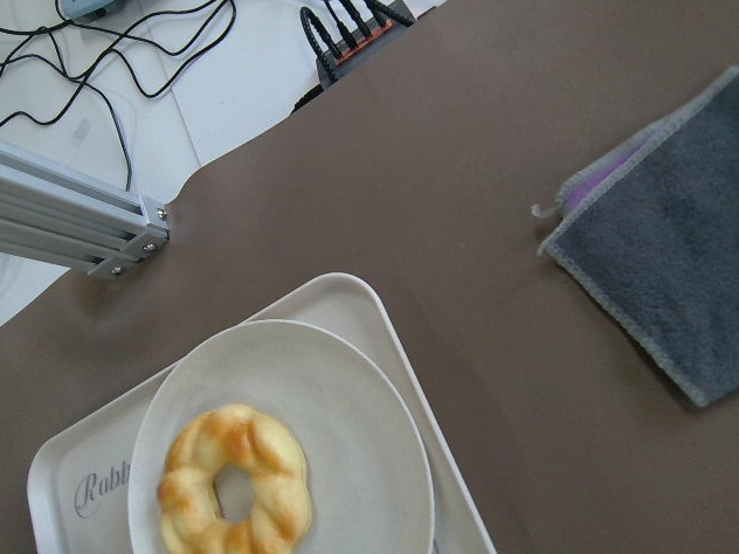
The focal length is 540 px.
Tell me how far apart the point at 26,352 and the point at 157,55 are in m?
0.35

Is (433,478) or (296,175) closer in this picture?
(433,478)

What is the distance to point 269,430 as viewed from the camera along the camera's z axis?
310mm

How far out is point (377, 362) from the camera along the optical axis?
316mm

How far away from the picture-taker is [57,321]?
1.486ft

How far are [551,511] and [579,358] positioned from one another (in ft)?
0.25

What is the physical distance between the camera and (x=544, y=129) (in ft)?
1.01

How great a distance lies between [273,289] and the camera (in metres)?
0.37

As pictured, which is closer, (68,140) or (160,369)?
(160,369)

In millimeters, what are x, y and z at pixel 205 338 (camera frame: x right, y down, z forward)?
(-117, 44, 383)

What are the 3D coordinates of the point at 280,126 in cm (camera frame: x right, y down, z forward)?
(-6.5, -10.9, 38.9)

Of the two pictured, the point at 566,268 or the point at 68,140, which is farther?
the point at 68,140

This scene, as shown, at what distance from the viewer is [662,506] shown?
0.24 m

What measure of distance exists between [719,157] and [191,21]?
1.790 ft

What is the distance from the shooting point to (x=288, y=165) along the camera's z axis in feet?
1.25

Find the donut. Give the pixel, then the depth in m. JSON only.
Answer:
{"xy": [235, 496], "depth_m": 0.327}

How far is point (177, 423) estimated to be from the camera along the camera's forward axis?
349 mm

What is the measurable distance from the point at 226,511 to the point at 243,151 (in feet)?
0.81

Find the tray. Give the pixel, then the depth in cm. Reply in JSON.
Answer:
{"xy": [66, 499], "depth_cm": 39.9}
